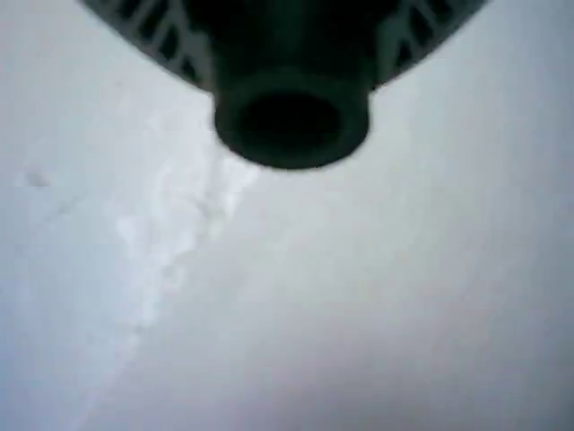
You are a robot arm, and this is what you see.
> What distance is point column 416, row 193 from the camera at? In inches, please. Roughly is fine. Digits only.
8
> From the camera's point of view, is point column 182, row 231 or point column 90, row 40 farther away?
point column 182, row 231
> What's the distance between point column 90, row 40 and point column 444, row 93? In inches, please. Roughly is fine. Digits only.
6
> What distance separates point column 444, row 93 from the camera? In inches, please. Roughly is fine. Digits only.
7
